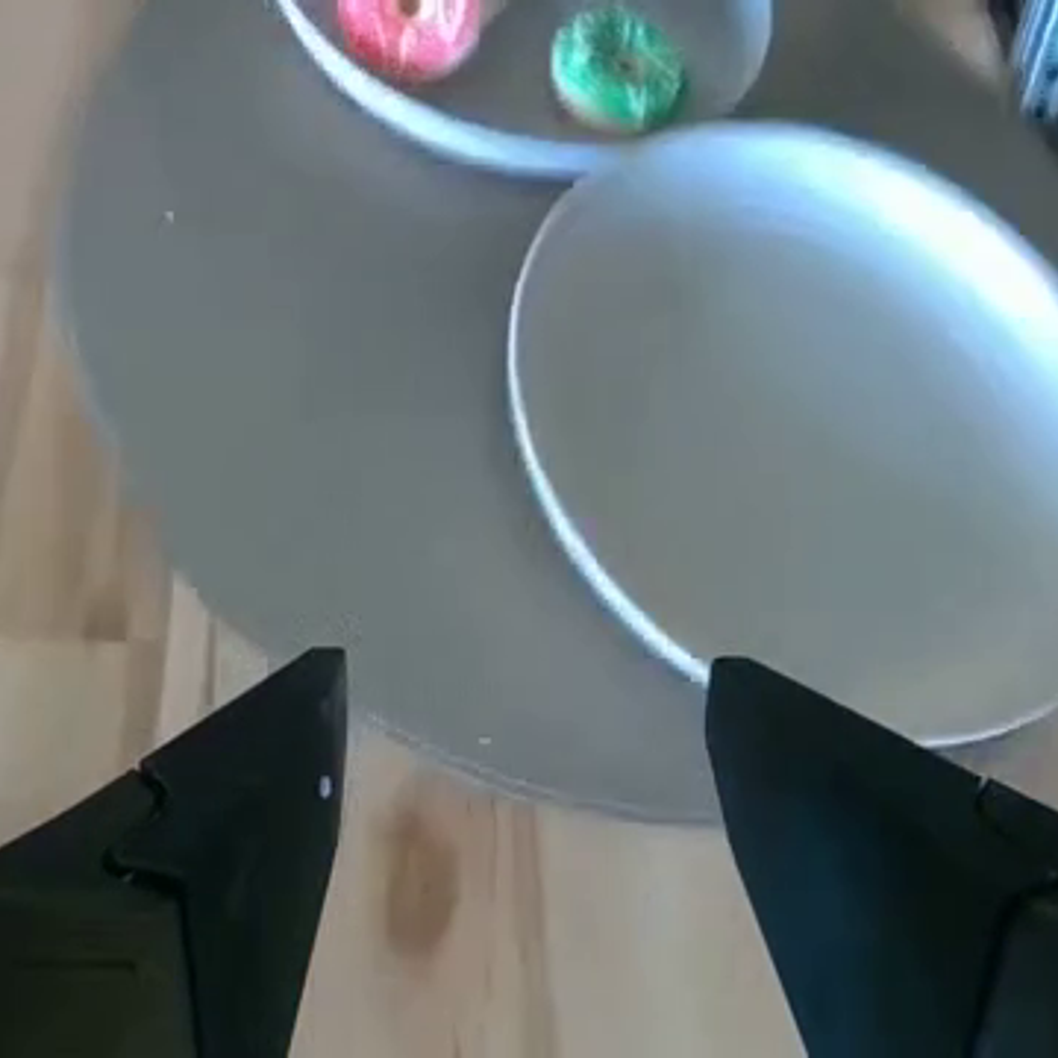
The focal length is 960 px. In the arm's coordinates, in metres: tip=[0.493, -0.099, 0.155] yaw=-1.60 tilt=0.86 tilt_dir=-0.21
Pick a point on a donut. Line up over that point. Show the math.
Donut: pixel (615, 57)
Where the gripper would land: (387, 887)
Offset right in the picture ≈ 0.066 m
Offset up in the picture ≈ 0.280 m
Picture right, in the arm's axes = (cos(yaw), sin(yaw)) = (cos(-1.60), sin(-1.60)) = (-0.029, -1.000)
Picture up, in the arm's axes = (-sin(yaw), cos(yaw)) = (1.000, -0.029)
Move = offset right * picture right + offset up * picture up = 0.066 * (-0.029, -1.000) + 0.280 * (1.000, -0.029) = (0.278, -0.074) m
Target = tip + move = (0.493, -0.099) + (0.278, -0.074) = (0.771, -0.173) m
Length of the move = sqrt(0.278^2 + (-0.074)^2) = 0.288 m
Lined up already (within 0.02 m)? 0.288 >= 0.02, so no
